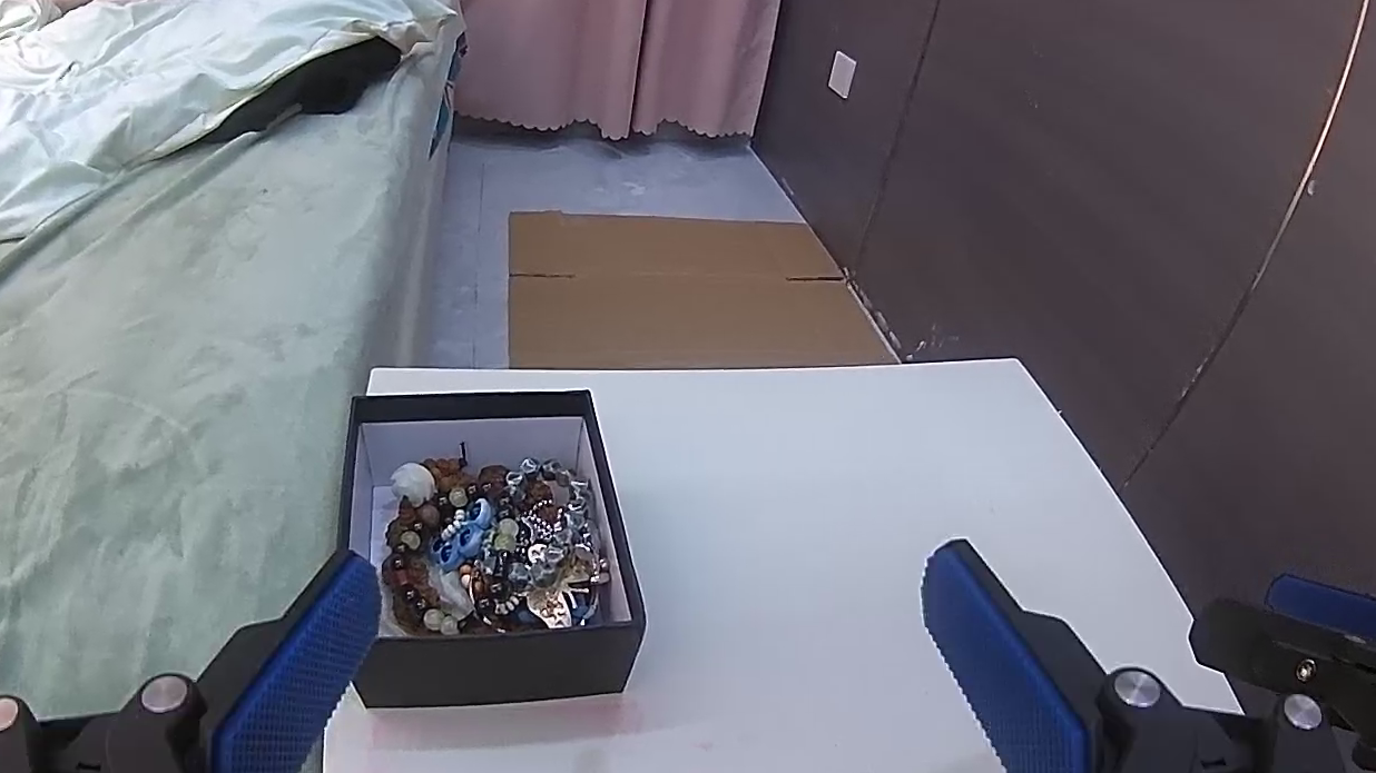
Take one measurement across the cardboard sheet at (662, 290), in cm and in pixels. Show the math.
Real span: about 68.9 cm
Edges: (509, 290), (852, 290)
Span in pixels = 852 - 509 = 343 px
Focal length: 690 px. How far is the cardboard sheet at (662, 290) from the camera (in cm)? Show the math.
Distance from the camera = focal length * real span / span in pixels = 690 * 68.9 / 343 = 138.6 cm
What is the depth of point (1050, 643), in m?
0.075
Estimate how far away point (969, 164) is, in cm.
100.5
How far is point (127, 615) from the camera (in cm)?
22.4
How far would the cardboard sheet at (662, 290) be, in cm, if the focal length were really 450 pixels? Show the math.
Distance from the camera = focal length * real span / span in pixels = 450 * 68.9 / 343 = 90.4 cm
